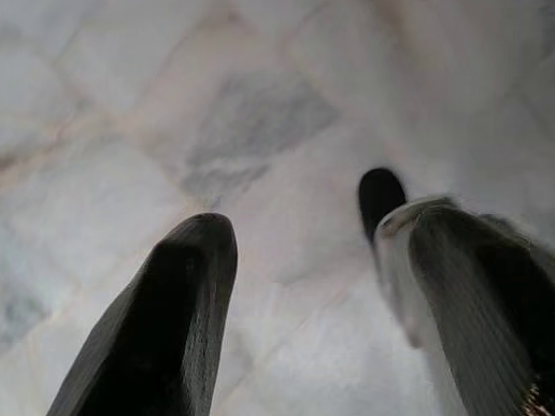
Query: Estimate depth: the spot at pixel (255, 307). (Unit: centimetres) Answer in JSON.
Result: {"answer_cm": 67.0}
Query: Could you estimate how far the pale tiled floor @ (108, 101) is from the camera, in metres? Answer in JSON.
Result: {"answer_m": 0.689}
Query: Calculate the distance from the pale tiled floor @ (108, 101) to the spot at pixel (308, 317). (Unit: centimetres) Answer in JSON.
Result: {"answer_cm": 45.8}
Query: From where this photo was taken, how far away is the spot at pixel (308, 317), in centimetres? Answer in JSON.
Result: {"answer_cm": 65.8}
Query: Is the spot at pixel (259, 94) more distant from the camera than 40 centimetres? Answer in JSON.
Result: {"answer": true}
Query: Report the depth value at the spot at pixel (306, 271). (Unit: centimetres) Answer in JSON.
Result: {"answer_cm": 65.5}
